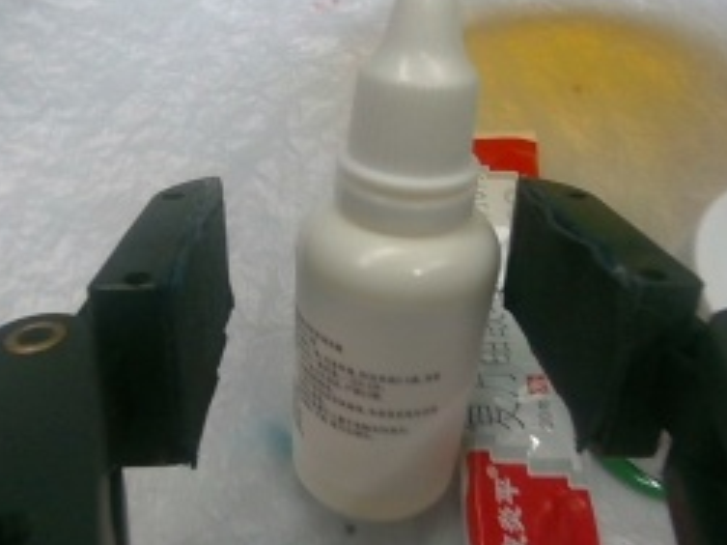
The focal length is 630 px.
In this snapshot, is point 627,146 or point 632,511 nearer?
point 632,511

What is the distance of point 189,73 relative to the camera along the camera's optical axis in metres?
0.175

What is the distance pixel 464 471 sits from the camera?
114 millimetres

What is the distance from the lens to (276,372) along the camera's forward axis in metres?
0.133

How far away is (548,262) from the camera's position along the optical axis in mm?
93

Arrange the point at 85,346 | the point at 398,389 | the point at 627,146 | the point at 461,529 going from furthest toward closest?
the point at 627,146, the point at 461,529, the point at 398,389, the point at 85,346

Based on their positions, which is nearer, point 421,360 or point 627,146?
point 421,360

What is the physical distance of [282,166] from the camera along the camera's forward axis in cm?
16.1

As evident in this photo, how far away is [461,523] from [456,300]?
1.96 inches

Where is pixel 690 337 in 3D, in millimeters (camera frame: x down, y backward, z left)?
(8, -76, -39)

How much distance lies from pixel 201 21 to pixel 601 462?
16.0 cm

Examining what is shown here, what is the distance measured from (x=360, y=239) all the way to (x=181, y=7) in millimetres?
141

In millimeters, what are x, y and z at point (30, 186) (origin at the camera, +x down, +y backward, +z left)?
(-21, -150, 82)

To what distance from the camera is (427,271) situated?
83mm

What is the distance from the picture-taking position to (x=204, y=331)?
8.7 centimetres

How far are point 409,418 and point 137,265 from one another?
0.044 meters

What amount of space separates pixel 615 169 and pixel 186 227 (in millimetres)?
124

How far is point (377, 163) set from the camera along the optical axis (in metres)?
0.081

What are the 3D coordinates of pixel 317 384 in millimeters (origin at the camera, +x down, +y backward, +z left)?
(17, -93, 7)

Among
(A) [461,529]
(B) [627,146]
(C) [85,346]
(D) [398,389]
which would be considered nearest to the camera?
(C) [85,346]

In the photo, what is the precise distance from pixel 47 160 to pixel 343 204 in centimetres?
10.5

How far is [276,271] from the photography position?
145 mm
